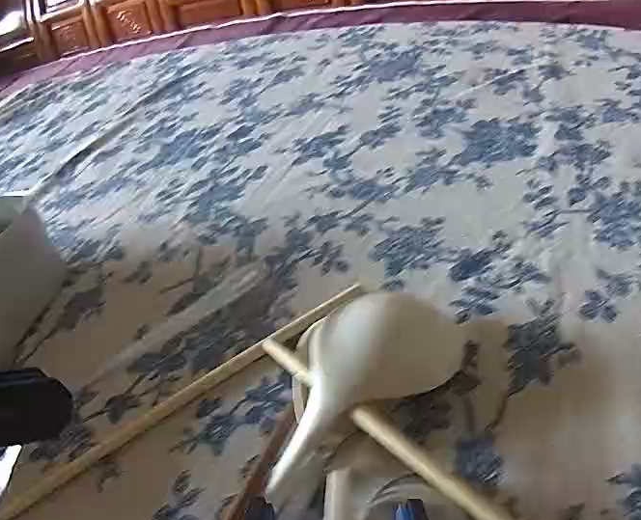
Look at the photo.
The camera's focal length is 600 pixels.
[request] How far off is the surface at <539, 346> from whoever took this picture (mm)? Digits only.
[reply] 217
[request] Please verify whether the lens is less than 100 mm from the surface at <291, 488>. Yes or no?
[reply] No.
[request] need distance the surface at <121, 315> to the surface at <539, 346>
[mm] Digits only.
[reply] 197
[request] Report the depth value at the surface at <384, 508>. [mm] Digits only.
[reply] 170
